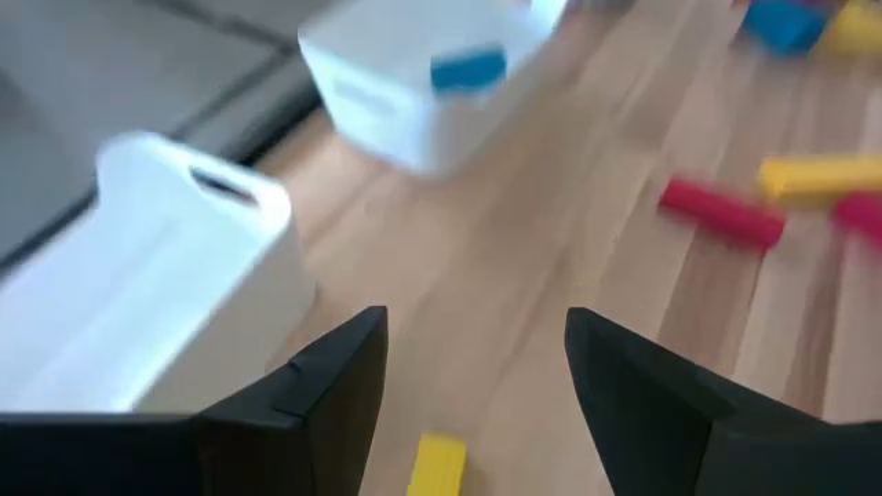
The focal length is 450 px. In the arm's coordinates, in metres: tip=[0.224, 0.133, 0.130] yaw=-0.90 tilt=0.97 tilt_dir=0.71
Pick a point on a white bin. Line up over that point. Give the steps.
White bin: at (372, 42)
Going straight down, the gripper lands at: (483, 456)
Error right in the image ≈ -0.077 m
Error up in the image ≈ 0.313 m
Image right, in the arm's axes = (cos(yaw), sin(yaw)) = (cos(-0.90), sin(-0.90)) = (0.622, -0.783)
Image up, in the arm's axes = (-sin(yaw), cos(yaw)) = (0.783, 0.622)
Move = error right × image right + error up × image up = -0.077 × (0.622, -0.783) + 0.313 × (0.783, 0.622) = (0.197, 0.255) m
Target = tip + move = (0.224, 0.133) + (0.197, 0.255) = (0.421, 0.388) m
Length of the move = √(0.197² + 0.255²) = 0.322 m
Lined up to begin with (within 0.02 m)? 0.322 ≥ 0.02, so no
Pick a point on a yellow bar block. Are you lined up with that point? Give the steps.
Yellow bar block: at (822, 174)
Going straight down, the gripper lands at: (483, 456)
Error right in the image ≈ 0.245 m
Error up in the image ≈ 0.175 m
Image right, in the arm's axes = (cos(yaw), sin(yaw)) = (cos(-0.90), sin(-0.90)) = (0.622, -0.783)
Image up, in the arm's axes = (-sin(yaw), cos(yaw)) = (0.783, 0.622)
Move = error right × image right + error up × image up = 0.245 × (0.622, -0.783) + 0.175 × (0.783, 0.622) = (0.289, -0.083) m
Target = tip + move = (0.224, 0.133) + (0.289, -0.083) = (0.513, 0.050) m
Length of the move = √(0.289² + (-0.083)²) = 0.301 m
Lined up (within 0.02 m)? 0.301 ≥ 0.02, so no
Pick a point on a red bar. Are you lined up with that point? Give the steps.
Red bar: at (739, 219)
Going straight down, the gripper lands at: (483, 456)
Error right in the image ≈ 0.177 m
Error up in the image ≈ 0.141 m
Image right, in the arm's axes = (cos(yaw), sin(yaw)) = (cos(-0.90), sin(-0.90)) = (0.622, -0.783)
Image up, in the arm's axes = (-sin(yaw), cos(yaw)) = (0.783, 0.622)
Move = error right × image right + error up × image up = 0.177 × (0.622, -0.783) + 0.141 × (0.783, 0.622) = (0.220, -0.051) m
Target = tip + move = (0.224, 0.133) + (0.220, -0.051) = (0.444, 0.082) m
Length of the move = √(0.220² + (-0.051)²) = 0.226 m
Lined up (within 0.02 m)? 0.226 ≥ 0.02, so no
